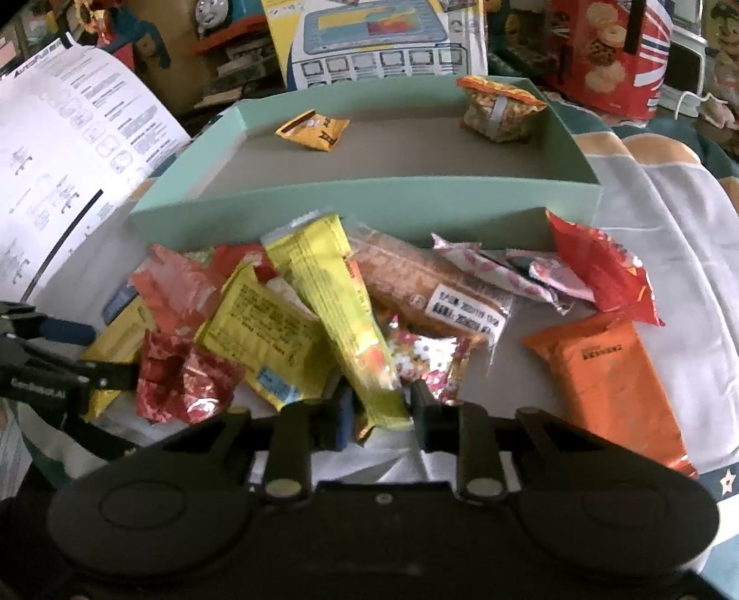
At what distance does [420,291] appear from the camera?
17.5cm

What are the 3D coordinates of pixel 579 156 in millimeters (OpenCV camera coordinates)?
(143, -107, 202)

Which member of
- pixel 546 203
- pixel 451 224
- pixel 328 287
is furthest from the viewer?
pixel 451 224

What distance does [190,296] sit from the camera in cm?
21.2

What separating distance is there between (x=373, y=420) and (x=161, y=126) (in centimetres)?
66.4

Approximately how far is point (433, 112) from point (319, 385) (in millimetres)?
352

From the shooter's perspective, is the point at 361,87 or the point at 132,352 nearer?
the point at 132,352

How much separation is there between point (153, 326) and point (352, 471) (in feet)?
0.57

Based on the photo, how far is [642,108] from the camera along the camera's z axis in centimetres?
32.0

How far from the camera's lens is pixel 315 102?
0.38 m

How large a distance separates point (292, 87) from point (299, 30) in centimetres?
10.5

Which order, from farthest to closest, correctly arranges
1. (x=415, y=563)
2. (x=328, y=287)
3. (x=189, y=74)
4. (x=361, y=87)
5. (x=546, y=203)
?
(x=189, y=74), (x=361, y=87), (x=546, y=203), (x=328, y=287), (x=415, y=563)

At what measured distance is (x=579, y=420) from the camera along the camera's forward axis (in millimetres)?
134

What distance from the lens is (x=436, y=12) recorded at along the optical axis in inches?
12.64

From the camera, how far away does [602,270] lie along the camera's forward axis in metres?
0.16

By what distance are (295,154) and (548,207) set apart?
0.28m

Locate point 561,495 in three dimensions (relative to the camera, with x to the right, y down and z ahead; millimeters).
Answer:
(32, 34, 48)

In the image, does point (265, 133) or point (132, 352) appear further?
point (265, 133)

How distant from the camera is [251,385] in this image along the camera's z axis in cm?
17.3

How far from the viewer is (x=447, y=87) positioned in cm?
34.2

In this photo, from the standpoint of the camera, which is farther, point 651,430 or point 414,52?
point 414,52

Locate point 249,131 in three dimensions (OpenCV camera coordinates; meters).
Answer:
(-0.188, -0.244, 0.415)

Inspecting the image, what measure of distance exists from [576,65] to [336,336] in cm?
48.6
